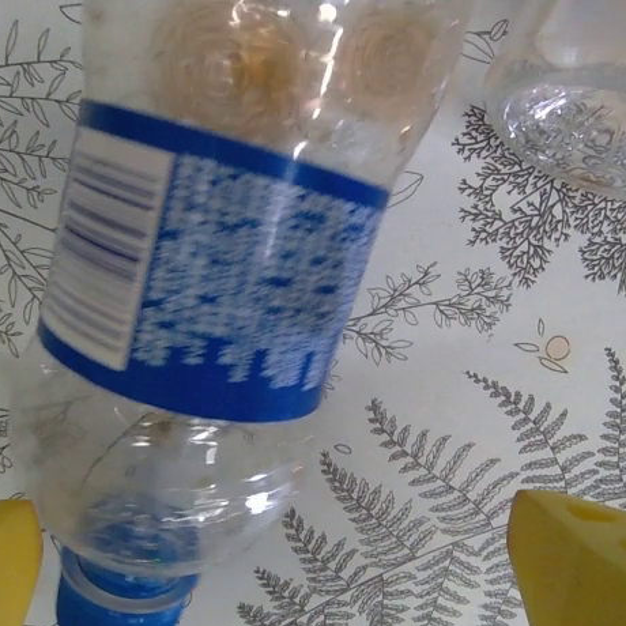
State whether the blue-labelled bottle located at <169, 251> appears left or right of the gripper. left
